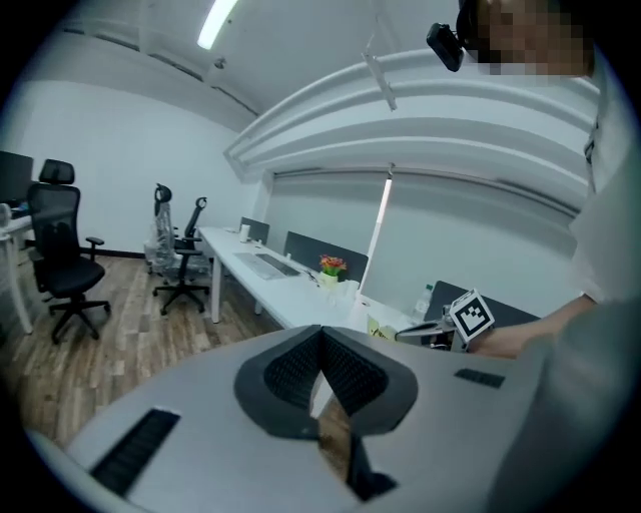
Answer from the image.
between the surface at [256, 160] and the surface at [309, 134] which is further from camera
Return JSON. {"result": "surface at [256, 160]"}
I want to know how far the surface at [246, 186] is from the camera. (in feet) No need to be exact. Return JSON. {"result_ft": 8}
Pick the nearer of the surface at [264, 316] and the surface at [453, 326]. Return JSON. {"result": "surface at [453, 326]"}
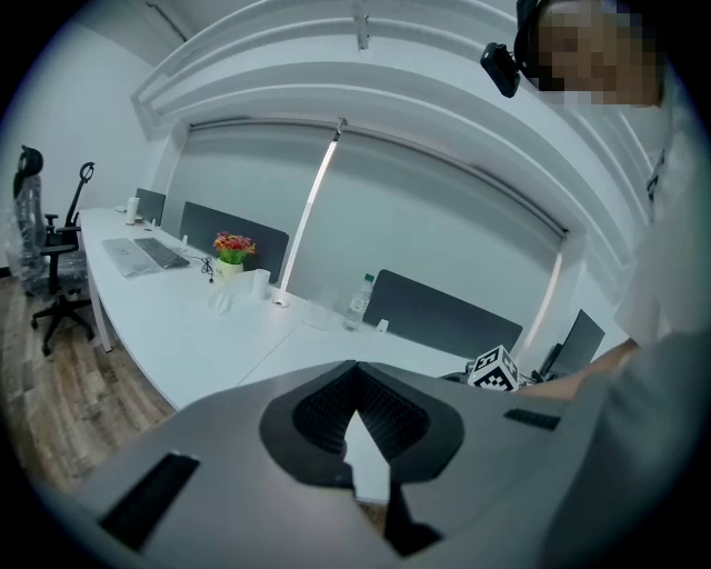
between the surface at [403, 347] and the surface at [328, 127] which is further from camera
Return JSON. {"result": "surface at [328, 127]"}
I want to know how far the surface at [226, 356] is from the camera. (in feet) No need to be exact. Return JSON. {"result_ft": 1}
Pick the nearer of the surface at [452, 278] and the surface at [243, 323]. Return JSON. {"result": "surface at [243, 323]"}
